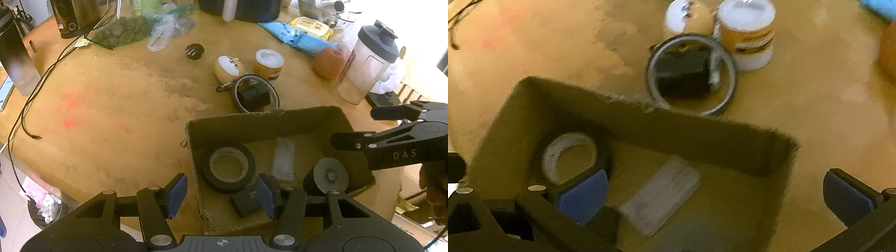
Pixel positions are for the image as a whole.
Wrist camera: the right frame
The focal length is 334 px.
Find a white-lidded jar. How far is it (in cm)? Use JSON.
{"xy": [749, 36], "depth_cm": 30.5}
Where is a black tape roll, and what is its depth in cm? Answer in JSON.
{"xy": [570, 151], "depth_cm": 28.8}
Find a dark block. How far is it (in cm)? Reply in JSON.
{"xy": [692, 76], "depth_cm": 29.9}
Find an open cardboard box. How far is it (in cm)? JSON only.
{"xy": [650, 116], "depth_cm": 24.2}
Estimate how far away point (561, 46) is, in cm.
39.4
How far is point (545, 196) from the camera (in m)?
0.094
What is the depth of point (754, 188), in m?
0.259
